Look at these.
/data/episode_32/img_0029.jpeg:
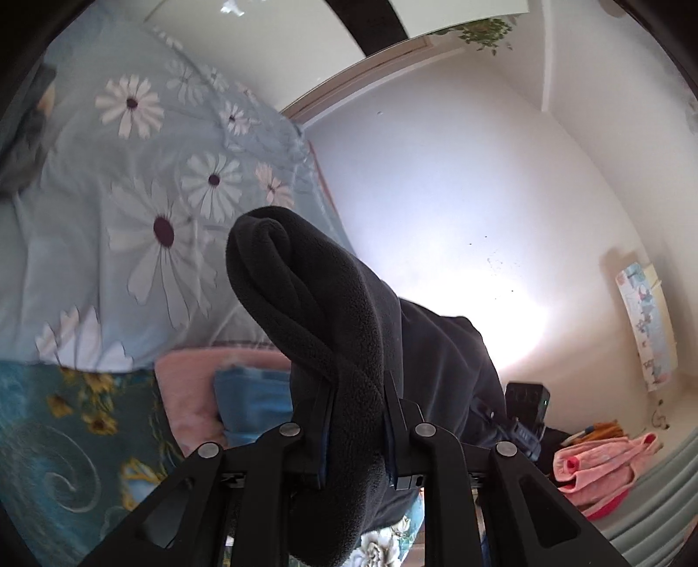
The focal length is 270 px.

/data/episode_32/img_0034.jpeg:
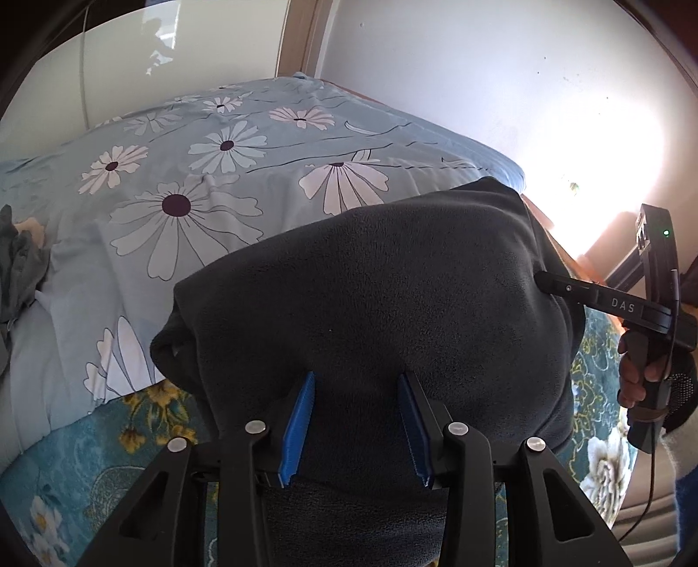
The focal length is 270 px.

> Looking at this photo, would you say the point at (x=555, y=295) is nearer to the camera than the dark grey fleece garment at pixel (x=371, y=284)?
No.
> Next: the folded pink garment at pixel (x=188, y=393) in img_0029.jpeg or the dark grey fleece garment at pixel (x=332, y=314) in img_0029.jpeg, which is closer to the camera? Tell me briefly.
Looks like the dark grey fleece garment.
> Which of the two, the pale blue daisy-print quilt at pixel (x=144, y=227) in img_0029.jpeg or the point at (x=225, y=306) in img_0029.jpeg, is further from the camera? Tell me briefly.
The point at (x=225, y=306) in img_0029.jpeg is the more distant one.
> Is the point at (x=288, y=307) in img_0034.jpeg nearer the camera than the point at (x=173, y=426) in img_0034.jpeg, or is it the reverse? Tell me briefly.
That would be the point at (x=288, y=307) in img_0034.jpeg.
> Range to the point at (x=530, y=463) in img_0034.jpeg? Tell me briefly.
Approximately 0.052 meters.
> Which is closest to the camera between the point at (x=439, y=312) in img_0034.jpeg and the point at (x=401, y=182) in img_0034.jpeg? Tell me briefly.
The point at (x=439, y=312) in img_0034.jpeg, it seems.
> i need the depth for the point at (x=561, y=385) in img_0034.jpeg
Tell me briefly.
About 0.135 meters from the camera.
